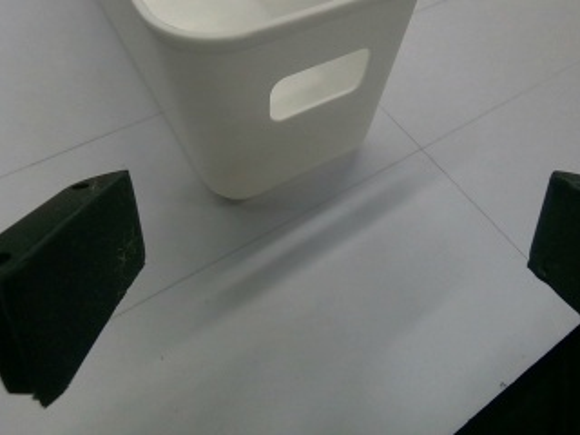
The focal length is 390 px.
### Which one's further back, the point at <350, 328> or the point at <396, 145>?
the point at <396, 145>

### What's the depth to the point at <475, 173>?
20.0 cm

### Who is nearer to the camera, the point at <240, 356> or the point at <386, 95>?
the point at <240, 356>

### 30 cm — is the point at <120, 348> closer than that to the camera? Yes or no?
yes

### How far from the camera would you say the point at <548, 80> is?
23.5 cm

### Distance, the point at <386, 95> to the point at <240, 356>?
16.3 cm

